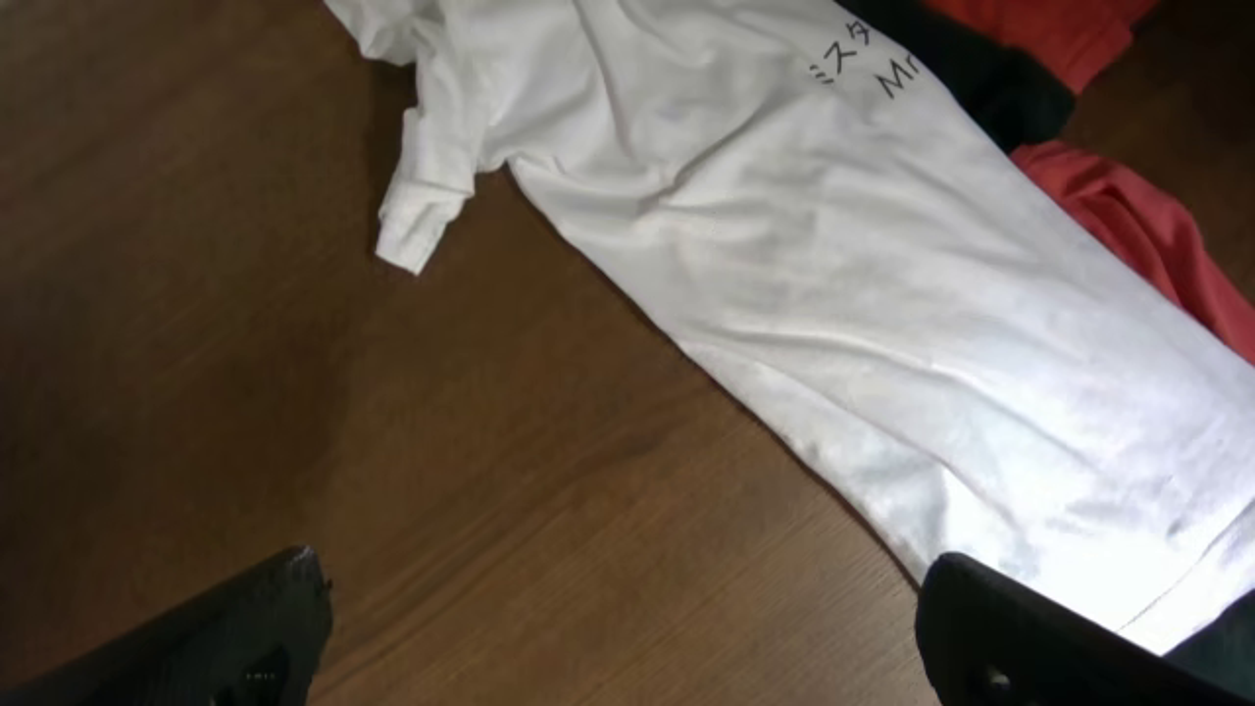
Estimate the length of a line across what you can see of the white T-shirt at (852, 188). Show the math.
True size ≈ 18.4 cm
Edges: (731, 390), (924, 69)
Apparent size = √((924 - 731)² + (390 - 69)²) = 375 px
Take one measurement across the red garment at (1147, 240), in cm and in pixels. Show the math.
True size ≈ 3.7 cm
Edges: (1129, 263), (1177, 204)
Apparent size = √((1177 - 1129)² + (263 - 204)²) = 76 px
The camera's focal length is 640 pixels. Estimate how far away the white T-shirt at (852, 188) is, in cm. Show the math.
Depth = focal length · true size / apparent size = 640 · 18.4 / 375 = 31.4 cm
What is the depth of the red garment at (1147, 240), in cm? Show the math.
Depth = focal length · true size / apparent size = 640 · 3.7 / 76 = 31.2 cm
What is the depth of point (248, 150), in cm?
34.6
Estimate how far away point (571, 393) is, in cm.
31.8
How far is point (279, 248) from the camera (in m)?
0.335
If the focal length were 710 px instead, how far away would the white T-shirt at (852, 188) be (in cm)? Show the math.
Depth = focal length · true size / apparent size = 710 · 18.4 / 375 = 34.8 cm
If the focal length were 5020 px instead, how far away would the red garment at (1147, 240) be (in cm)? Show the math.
Depth = focal length · true size / apparent size = 5020 · 3.7 / 76 = 244.4 cm
